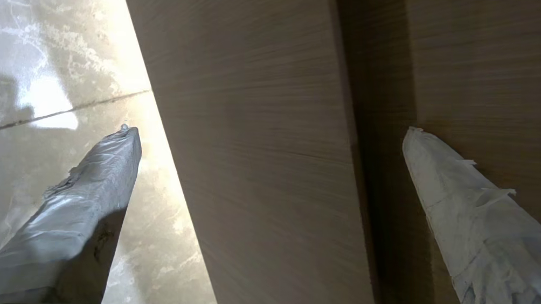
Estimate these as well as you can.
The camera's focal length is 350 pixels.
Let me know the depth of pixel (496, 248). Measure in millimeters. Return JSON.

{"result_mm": 78}

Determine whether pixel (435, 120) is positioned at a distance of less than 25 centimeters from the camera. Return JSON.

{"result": true}

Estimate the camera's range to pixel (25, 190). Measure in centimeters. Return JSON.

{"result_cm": 47.5}

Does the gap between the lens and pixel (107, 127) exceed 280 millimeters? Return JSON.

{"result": true}

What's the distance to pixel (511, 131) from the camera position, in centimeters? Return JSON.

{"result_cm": 10.7}

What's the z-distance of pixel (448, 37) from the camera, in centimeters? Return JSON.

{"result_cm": 11.3}

